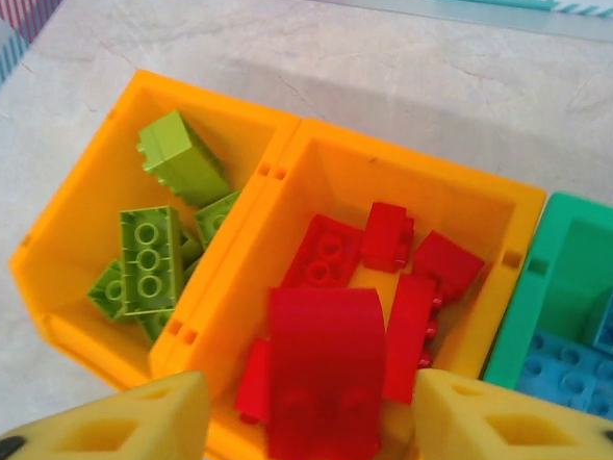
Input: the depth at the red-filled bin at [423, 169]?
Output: 18.9 cm
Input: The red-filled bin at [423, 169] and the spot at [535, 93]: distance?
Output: 14.5 cm
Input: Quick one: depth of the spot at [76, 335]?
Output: 23.9 cm
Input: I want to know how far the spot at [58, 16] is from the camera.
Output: 43.3 cm
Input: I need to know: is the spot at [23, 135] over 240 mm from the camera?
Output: yep
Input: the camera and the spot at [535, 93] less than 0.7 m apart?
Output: yep
